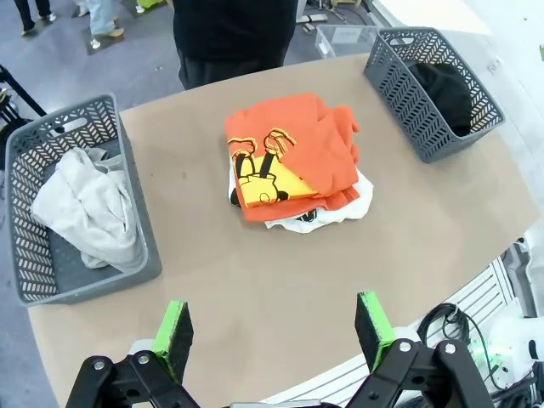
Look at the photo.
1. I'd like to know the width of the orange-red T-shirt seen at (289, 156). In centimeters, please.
21.0 centimeters
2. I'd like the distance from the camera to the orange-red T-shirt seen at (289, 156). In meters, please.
Close to 0.466 meters.
